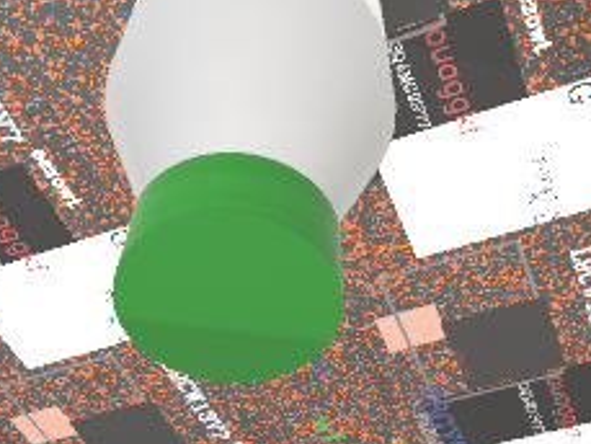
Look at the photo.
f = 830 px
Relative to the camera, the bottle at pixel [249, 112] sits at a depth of 117 mm.
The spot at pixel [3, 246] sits 305 mm from the camera.
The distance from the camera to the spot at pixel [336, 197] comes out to 123 mm.
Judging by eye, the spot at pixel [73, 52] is 254 mm from the camera.
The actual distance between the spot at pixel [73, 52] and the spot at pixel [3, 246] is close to 87 mm.
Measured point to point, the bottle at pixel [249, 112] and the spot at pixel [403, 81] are 150 mm apart.
